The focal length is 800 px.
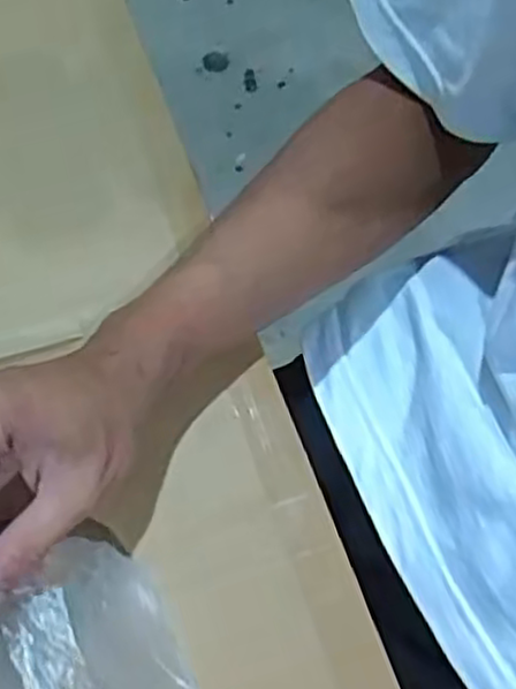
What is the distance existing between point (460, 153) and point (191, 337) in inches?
7.51

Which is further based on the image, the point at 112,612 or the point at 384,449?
the point at 384,449

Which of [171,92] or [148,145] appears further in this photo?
[171,92]

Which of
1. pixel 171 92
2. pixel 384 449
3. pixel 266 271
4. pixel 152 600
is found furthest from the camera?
pixel 171 92

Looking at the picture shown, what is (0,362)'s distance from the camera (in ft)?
1.328

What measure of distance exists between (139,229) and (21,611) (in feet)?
0.716

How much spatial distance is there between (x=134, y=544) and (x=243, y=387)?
9.7 centimetres

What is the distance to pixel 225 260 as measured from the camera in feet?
1.260

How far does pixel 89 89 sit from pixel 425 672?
0.389 metres

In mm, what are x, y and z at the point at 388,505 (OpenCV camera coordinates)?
(68, 86, 449)

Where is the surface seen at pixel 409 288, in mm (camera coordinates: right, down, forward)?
(86, -34, 485)

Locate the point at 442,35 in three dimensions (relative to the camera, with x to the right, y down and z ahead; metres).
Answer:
(0.086, -0.149, 0.393)

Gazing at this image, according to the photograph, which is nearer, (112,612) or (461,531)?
(112,612)

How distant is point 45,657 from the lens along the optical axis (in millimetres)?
311

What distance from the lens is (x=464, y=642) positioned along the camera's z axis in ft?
1.394

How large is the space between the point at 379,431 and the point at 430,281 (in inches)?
3.73

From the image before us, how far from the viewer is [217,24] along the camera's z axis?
157.6cm

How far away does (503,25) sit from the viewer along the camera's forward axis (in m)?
0.350

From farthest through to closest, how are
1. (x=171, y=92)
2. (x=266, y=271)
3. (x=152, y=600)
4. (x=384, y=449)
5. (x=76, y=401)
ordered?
1. (x=171, y=92)
2. (x=384, y=449)
3. (x=266, y=271)
4. (x=152, y=600)
5. (x=76, y=401)

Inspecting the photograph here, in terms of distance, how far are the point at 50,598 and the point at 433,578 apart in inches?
8.18

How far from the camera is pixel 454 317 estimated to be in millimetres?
467

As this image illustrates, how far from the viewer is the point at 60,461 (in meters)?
0.314

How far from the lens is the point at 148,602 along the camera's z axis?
0.358 metres
